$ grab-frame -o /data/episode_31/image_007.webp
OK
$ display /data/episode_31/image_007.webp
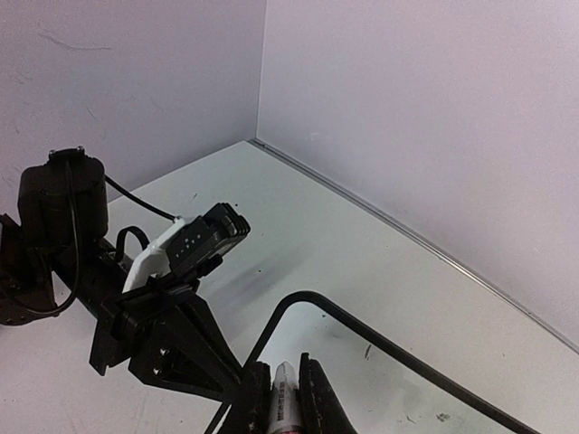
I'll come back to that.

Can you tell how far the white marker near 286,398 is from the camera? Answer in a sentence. The z-distance from the camera to the white marker near 286,398 is 7.4 cm.
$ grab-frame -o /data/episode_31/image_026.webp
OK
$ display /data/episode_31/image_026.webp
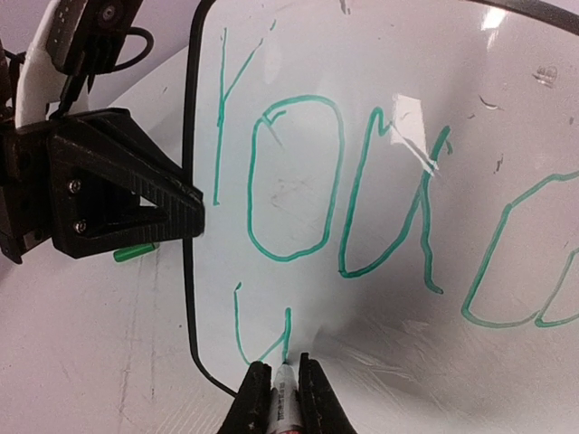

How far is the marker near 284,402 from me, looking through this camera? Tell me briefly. The marker near 284,402 sits 7.4 cm from the camera.
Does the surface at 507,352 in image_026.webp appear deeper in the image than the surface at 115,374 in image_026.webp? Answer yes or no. no
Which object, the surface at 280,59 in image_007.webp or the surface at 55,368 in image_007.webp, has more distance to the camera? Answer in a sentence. Given the surface at 280,59 in image_007.webp and the surface at 55,368 in image_007.webp, the farther one from the lens is the surface at 280,59 in image_007.webp.
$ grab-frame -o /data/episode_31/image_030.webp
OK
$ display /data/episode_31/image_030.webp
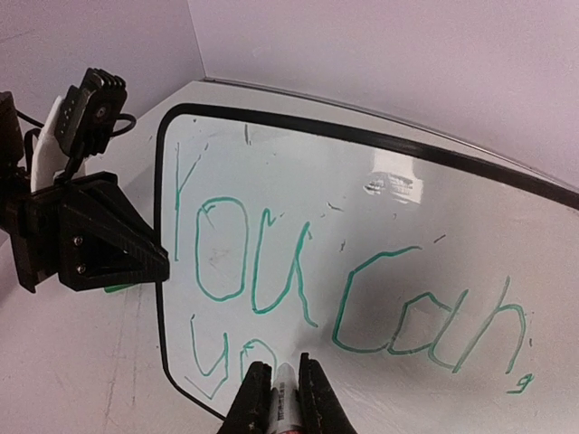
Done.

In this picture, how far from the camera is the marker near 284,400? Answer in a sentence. As far as I can tell, the marker near 284,400 is 7.6 cm from the camera.
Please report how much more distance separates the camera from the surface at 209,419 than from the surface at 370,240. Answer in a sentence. From the viewpoint, the surface at 209,419 is farther than the surface at 370,240 by approximately 9.8 cm.
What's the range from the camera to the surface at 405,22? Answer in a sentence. From where the picture was taken, the surface at 405,22 is about 36.0 cm away.
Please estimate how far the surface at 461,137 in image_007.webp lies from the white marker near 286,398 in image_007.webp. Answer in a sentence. Measured in 3D, the distance from the surface at 461,137 in image_007.webp to the white marker near 286,398 in image_007.webp is 45.9 cm.
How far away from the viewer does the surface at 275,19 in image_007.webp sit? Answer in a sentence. The surface at 275,19 in image_007.webp is at a depth of 53.7 cm.
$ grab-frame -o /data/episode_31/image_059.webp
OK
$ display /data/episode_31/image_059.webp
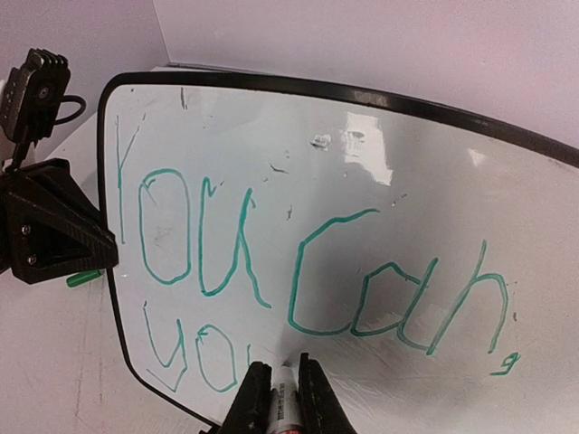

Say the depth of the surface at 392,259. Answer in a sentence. The distance from the camera to the surface at 392,259 is 10.0 cm.
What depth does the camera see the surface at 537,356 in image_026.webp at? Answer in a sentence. The surface at 537,356 in image_026.webp sits 7.3 cm from the camera.
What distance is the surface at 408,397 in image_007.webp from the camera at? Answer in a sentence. The distance between the lens and the surface at 408,397 in image_007.webp is 14.1 cm.
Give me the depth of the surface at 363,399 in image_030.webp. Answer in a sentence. Measured from the camera, the surface at 363,399 in image_030.webp is 13.4 cm away.
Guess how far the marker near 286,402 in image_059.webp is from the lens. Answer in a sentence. The depth of the marker near 286,402 in image_059.webp is 7.1 cm.
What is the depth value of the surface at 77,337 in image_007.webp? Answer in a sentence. Relative to the camera, the surface at 77,337 in image_007.webp sits at a depth of 30.6 cm.
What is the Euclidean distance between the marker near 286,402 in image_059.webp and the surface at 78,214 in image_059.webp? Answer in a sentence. In the real scene, the marker near 286,402 in image_059.webp and the surface at 78,214 in image_059.webp are separated by 15.2 cm, point to point.
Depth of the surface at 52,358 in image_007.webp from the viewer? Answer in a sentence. The camera is separated from the surface at 52,358 in image_007.webp by 27.7 cm.
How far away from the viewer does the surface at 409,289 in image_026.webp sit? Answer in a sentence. The camera is separated from the surface at 409,289 in image_026.webp by 9.2 cm.
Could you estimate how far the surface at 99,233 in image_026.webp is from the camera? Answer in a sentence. The range from the camera to the surface at 99,233 in image_026.webp is 13.0 cm.
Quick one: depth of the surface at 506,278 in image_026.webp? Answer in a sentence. From the lens, the surface at 506,278 in image_026.webp is about 7.4 cm away.
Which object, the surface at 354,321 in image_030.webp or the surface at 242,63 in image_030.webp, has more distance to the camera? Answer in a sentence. Comparing how far the surface at 354,321 in image_030.webp and the surface at 242,63 in image_030.webp are from the camera, the farther is the surface at 242,63 in image_030.webp.
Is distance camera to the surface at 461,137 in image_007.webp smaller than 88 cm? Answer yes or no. yes
